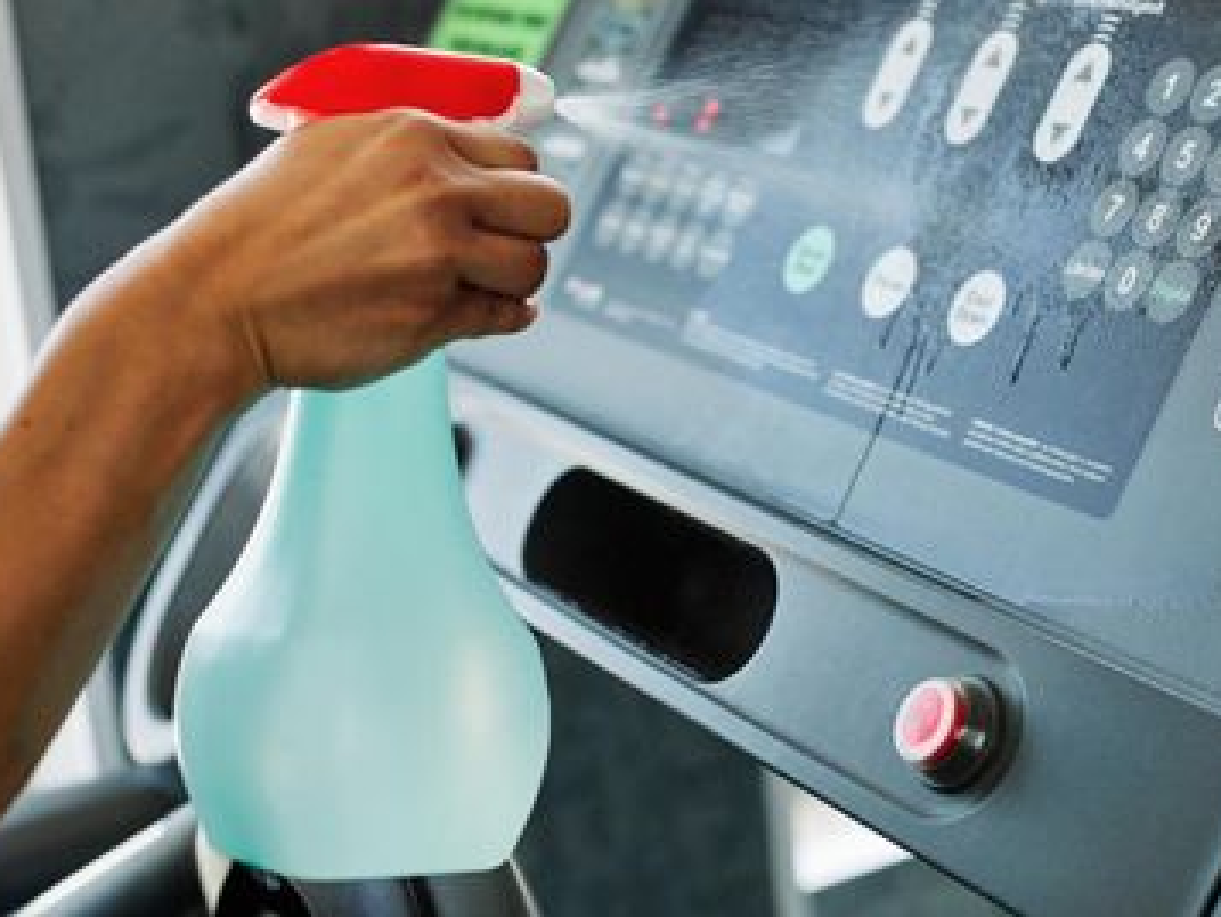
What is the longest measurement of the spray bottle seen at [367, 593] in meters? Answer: about 0.269 m
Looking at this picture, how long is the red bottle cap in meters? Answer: about 0.097 m
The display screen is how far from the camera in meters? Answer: about 1.393 m
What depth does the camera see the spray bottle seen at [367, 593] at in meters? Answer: about 1.182 m
